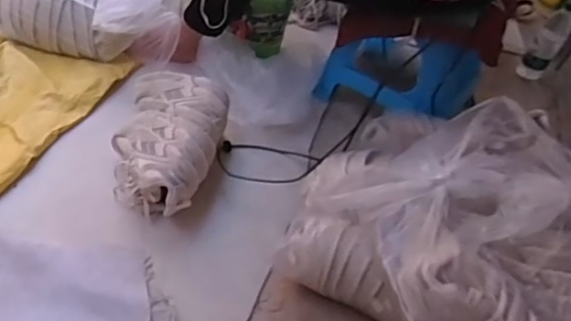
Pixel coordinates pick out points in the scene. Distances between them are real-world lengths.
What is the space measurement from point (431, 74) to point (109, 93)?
0.71m

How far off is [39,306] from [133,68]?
0.68 m

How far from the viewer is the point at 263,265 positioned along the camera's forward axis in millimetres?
1075

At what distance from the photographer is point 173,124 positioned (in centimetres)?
112.5

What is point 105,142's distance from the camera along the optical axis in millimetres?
1204

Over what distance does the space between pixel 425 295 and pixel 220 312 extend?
1.104 feet

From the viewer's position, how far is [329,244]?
3.337 feet

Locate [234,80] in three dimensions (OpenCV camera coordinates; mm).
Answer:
(-127, -189, 1363)

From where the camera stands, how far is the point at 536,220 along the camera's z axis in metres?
0.95

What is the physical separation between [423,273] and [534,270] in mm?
180

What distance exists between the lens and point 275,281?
3.617 ft

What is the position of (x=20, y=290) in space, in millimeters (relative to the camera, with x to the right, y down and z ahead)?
(-447, 220, 920)

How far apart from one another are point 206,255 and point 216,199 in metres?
0.15

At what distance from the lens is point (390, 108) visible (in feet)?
4.65

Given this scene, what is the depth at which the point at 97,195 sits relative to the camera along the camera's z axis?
1107 millimetres

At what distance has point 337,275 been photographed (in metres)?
1.03

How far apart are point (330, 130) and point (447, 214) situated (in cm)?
59.0

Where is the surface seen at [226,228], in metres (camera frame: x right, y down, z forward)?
(-0.124, 0.133, 1.153)
